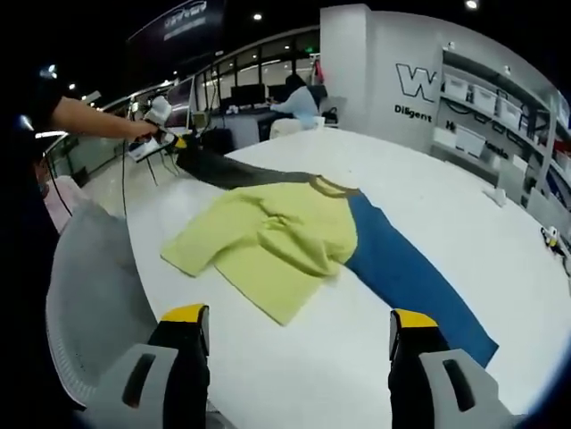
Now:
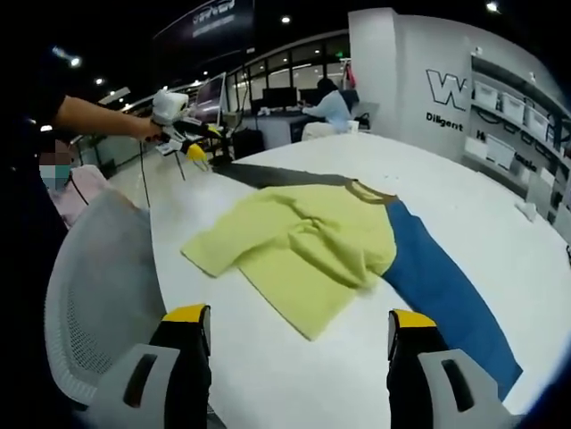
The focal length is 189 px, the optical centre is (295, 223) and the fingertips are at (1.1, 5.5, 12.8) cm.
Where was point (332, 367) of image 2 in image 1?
[306, 350]
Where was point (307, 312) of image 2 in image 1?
[279, 301]
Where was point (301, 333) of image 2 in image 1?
[274, 320]
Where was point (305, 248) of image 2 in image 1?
[273, 244]
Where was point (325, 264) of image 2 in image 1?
[291, 256]
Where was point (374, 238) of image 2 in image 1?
[336, 230]
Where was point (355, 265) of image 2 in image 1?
[318, 256]
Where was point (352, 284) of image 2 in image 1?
[317, 273]
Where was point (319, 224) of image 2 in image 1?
[285, 221]
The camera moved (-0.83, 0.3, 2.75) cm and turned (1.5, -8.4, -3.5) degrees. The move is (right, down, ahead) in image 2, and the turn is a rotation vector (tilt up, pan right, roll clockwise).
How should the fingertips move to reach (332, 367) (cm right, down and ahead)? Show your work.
Match in image 1: (306, 350)
Lens distortion: too large to triangulate
Depth by eye ≈ 15.0 cm
Right of the camera ≈ 3.7 cm
Down from the camera ≈ 14.7 cm
From the fingertips = (right, down, depth) − fingertips = (3.7, 14.7, 15.0) − (1.1, 5.5, 12.8) = (2.6, 9.2, 2.2) cm
Between the fingers? no
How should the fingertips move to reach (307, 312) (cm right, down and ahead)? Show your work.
Match in image 1: (279, 301)
Lens distortion: small
Without the rotation = (279, 301) rotated by (-1.5, 8.4, 3.5) degrees = (302, 306)
Parallax in y = 306 − 312 = -6 px, too small to triangulate
Depth by eye ≈ 20.5 cm
Right of the camera ≈ 1.3 cm
Down from the camera ≈ 10.4 cm
From the fingertips = (right, down, depth) − fingertips = (1.3, 10.4, 20.5) − (1.1, 5.5, 12.8) = (0.2, 4.9, 7.7) cm
Between the fingers? no
